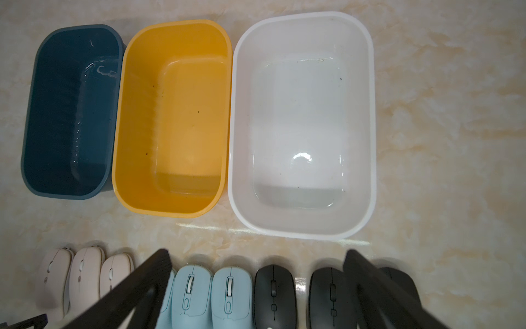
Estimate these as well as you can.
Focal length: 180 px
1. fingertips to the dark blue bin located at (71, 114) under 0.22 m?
No
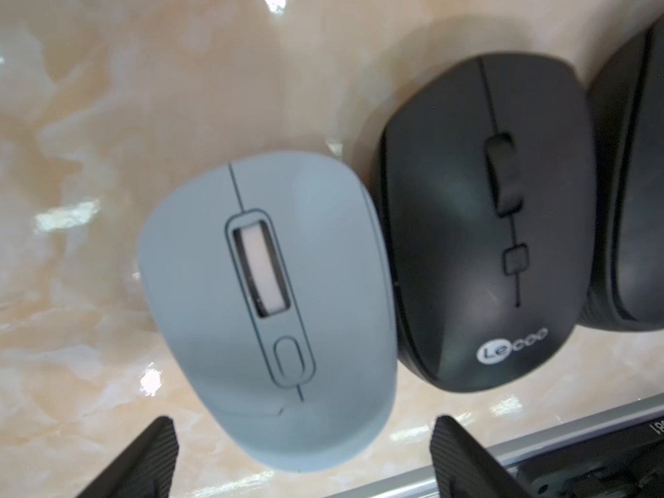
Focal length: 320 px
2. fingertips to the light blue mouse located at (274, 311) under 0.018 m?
No
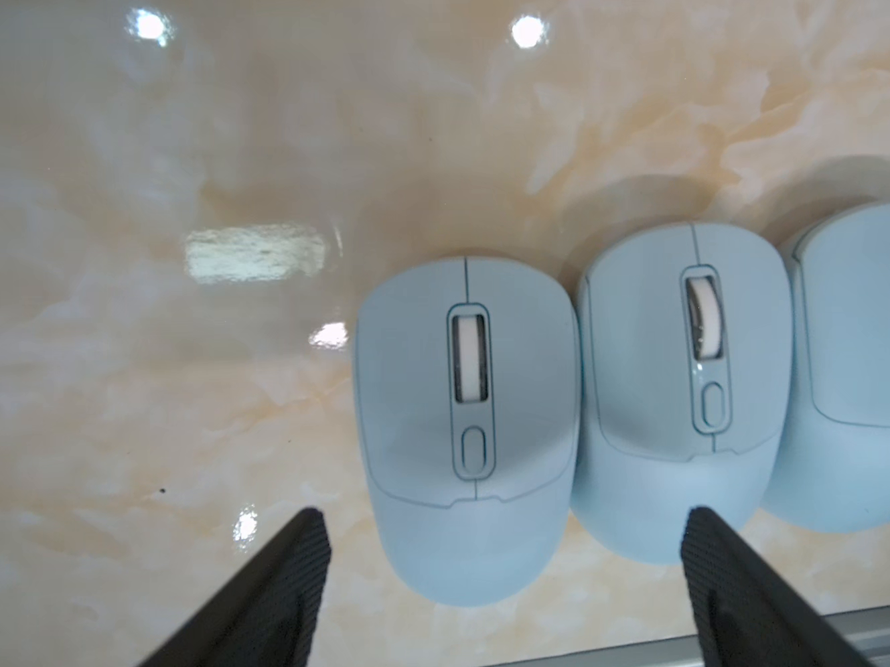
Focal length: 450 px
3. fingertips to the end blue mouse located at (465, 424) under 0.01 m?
No
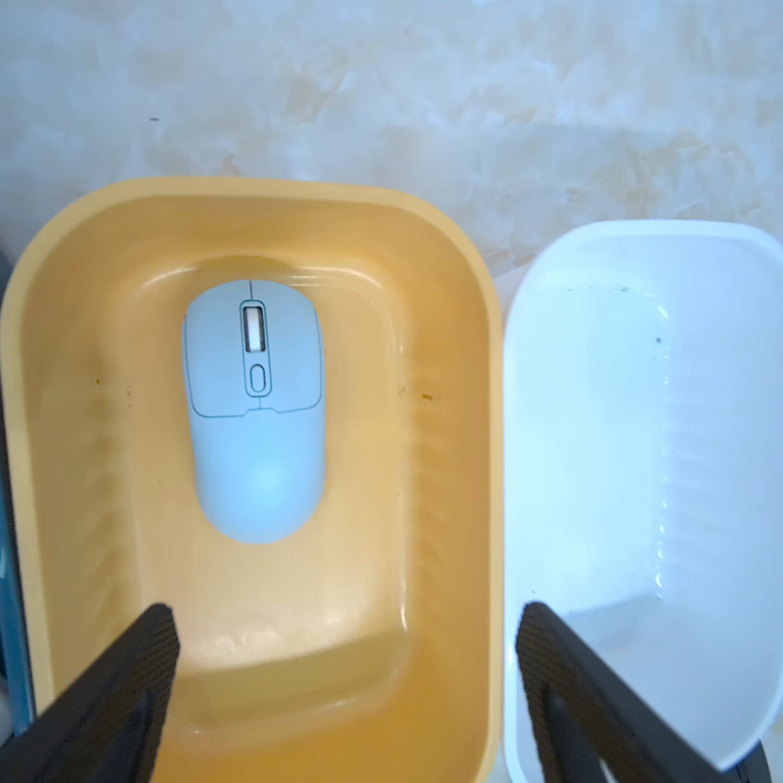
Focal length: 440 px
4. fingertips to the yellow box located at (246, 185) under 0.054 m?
No
